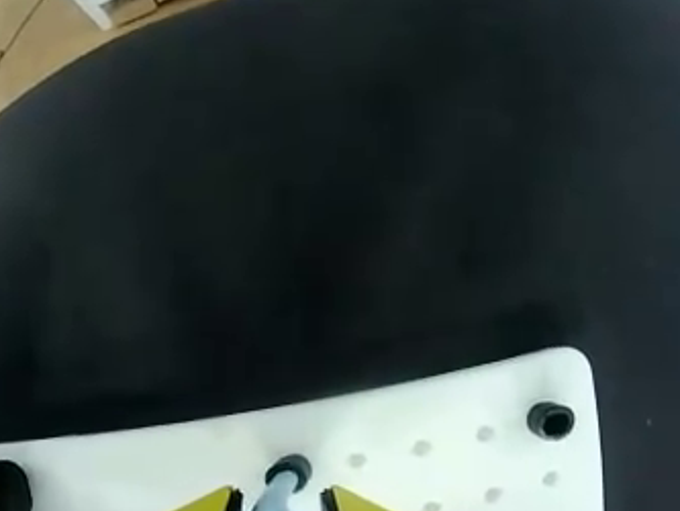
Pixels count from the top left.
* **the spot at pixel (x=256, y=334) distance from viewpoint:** 0.13 metres
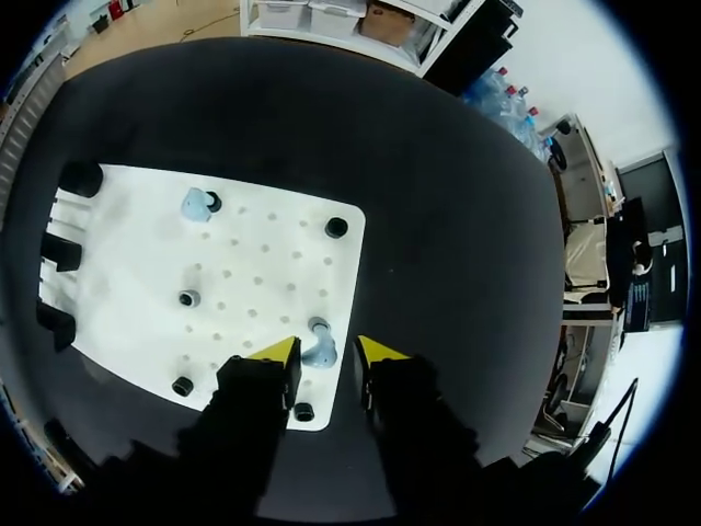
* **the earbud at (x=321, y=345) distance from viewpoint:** 0.10 metres
